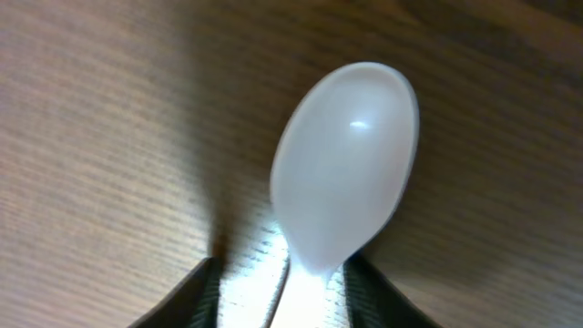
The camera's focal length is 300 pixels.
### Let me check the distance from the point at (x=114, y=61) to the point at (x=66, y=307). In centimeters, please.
10.4

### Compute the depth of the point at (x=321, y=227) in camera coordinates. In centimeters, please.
8.3

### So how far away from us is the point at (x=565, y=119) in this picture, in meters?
0.071

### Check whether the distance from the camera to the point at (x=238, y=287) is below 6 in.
yes

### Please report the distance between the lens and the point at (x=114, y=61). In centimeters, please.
7.6

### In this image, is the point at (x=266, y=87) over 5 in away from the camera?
no

